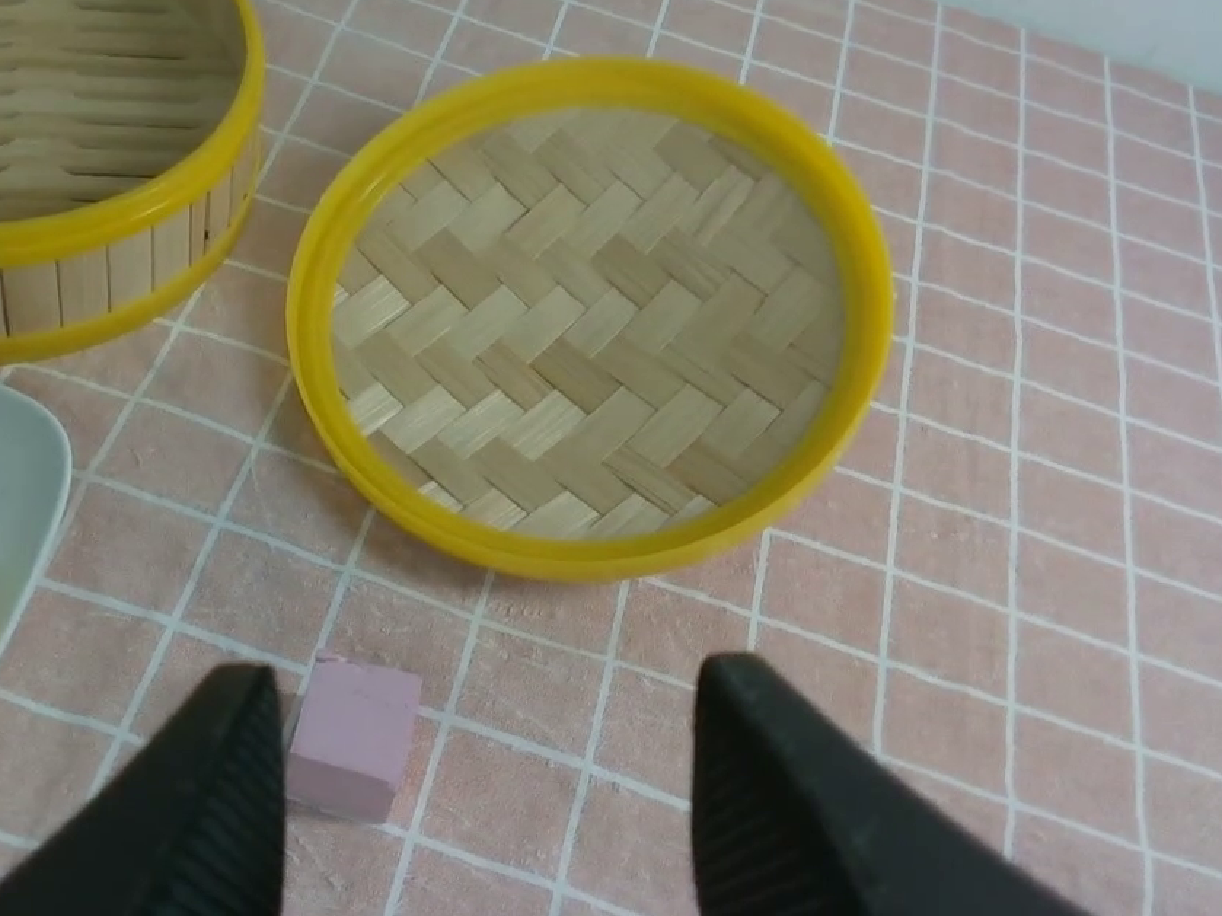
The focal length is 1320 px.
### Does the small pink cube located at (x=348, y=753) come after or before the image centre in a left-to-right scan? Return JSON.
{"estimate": "before"}

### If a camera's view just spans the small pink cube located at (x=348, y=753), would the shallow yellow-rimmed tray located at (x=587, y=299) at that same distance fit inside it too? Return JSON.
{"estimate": "no"}

